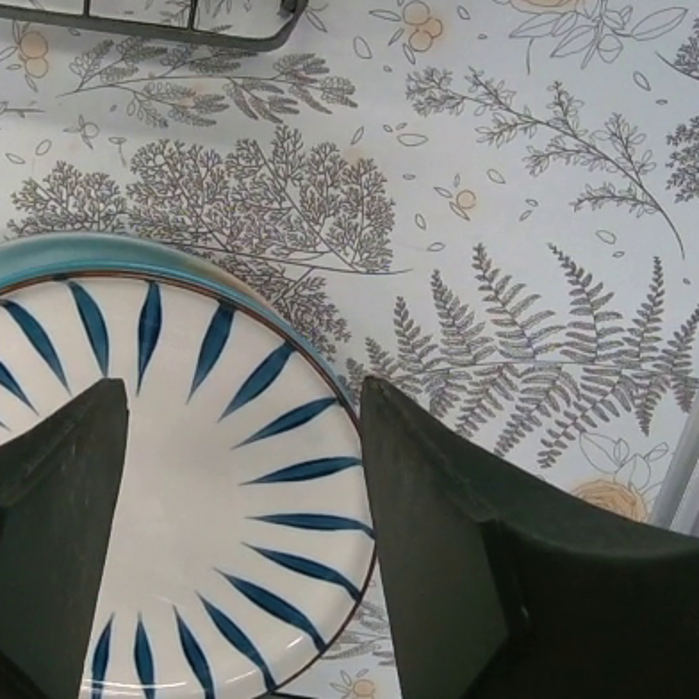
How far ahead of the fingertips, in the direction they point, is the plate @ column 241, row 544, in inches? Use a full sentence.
Counting only the direction the gripper points, the plate @ column 241, row 544 is ahead of the jaw tips by 1.1 in.
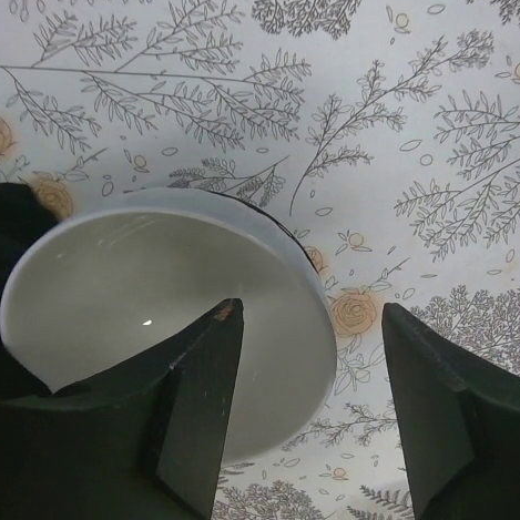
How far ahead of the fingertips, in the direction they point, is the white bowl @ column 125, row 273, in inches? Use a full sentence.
Counting only the direction the gripper points, the white bowl @ column 125, row 273 is ahead of the jaw tips by 0.5 in.
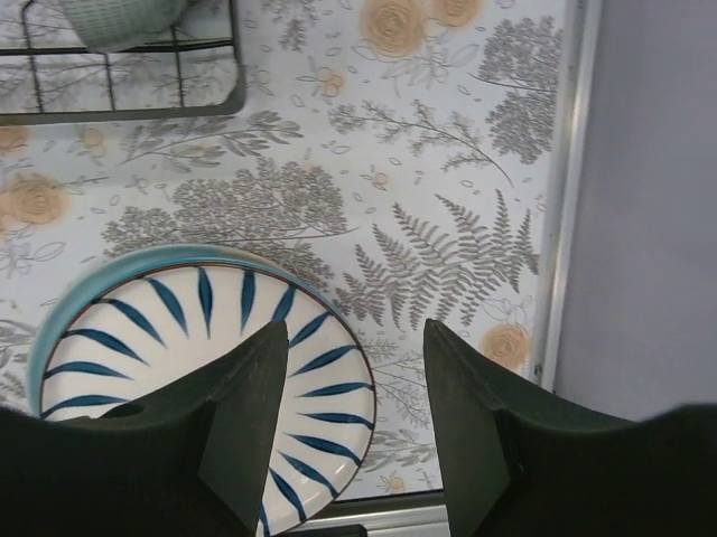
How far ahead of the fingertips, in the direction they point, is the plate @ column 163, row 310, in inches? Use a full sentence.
Counting only the direction the gripper points, the plate @ column 163, row 310 is ahead of the jaw tips by 2.7 in.
